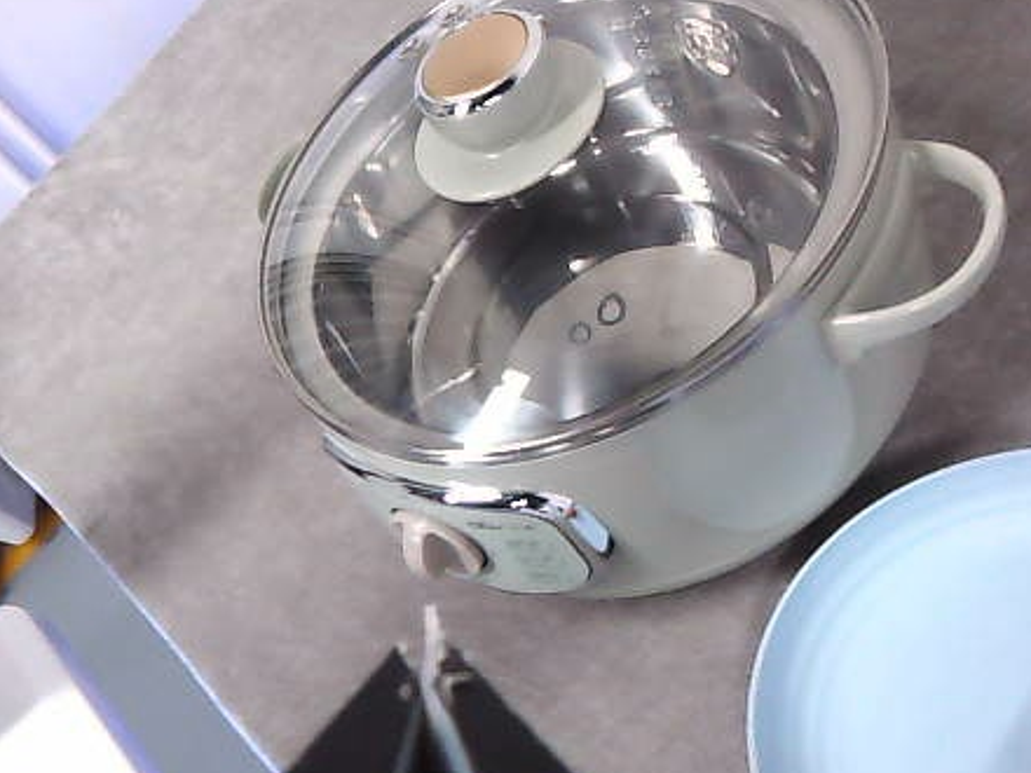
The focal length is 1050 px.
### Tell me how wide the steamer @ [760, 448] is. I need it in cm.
22.3 cm

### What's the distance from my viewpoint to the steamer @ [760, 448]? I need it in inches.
Depth: 13.8 in.

